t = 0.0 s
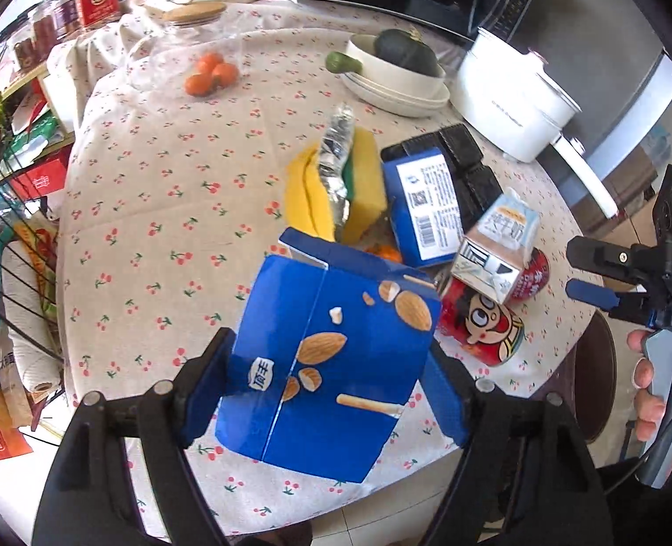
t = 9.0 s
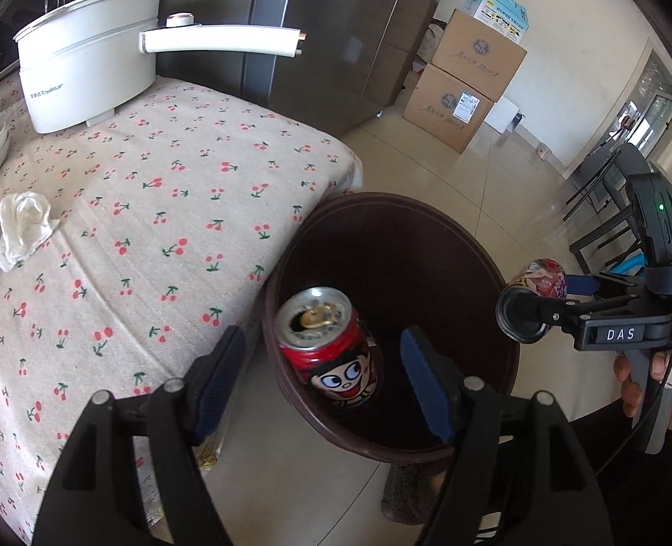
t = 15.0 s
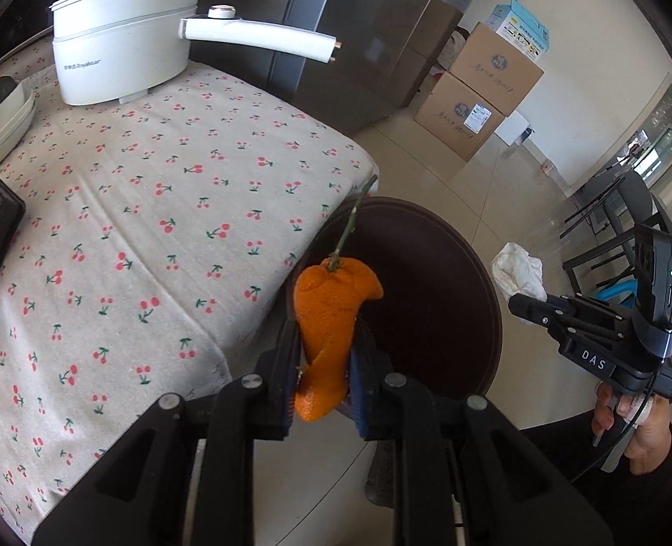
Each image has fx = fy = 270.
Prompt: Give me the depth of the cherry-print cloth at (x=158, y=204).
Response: 17.4 centimetres

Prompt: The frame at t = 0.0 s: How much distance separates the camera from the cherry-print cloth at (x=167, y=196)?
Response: 20.6 centimetres

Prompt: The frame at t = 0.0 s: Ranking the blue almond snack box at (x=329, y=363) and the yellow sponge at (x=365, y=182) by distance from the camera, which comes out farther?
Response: the yellow sponge

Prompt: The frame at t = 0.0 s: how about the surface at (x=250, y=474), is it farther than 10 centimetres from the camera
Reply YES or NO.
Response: YES

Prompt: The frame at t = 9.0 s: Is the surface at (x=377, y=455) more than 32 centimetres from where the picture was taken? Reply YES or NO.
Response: NO

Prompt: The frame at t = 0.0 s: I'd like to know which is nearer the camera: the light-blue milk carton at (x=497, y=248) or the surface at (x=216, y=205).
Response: the light-blue milk carton at (x=497, y=248)

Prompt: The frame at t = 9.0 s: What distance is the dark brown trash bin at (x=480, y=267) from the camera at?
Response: 28.5 centimetres

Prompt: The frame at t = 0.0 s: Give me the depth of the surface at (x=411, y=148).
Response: 21.8 centimetres

